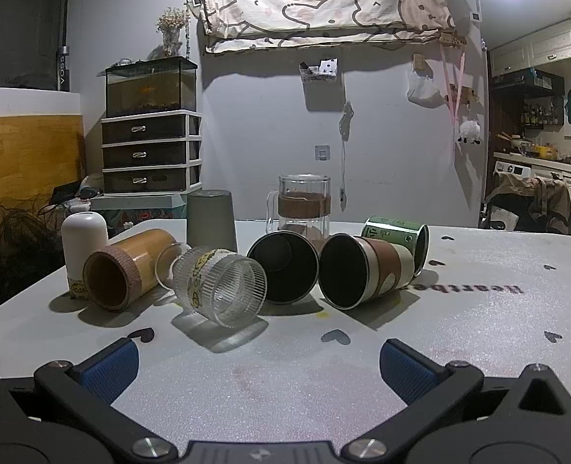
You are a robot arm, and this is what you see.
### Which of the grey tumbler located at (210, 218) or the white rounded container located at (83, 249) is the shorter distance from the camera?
The nearer one is the white rounded container.

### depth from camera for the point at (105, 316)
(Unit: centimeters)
Maybe 36.2 cm.

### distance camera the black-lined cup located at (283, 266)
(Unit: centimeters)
Its depth is about 41.7 cm.

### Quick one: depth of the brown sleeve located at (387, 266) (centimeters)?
The depth is 39.0 cm.

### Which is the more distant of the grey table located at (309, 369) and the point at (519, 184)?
That's the point at (519, 184).

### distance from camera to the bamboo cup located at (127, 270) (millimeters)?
Estimated at 357 mm.

